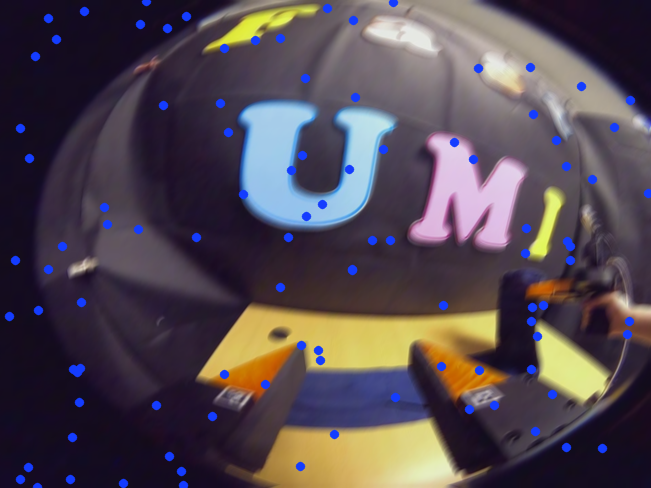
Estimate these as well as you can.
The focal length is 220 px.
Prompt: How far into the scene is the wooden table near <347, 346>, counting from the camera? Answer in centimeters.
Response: 49.8

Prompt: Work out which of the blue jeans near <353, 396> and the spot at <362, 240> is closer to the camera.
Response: blue jeans near <353, 396>

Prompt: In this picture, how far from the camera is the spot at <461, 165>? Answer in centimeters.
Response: 40.1

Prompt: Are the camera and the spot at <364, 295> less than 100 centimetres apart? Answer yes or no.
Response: yes

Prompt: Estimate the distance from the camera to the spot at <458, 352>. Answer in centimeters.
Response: 44.5

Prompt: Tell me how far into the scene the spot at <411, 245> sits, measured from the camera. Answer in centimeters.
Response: 49.5

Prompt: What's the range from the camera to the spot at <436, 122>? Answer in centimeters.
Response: 37.5

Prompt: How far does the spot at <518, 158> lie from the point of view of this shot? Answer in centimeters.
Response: 38.2

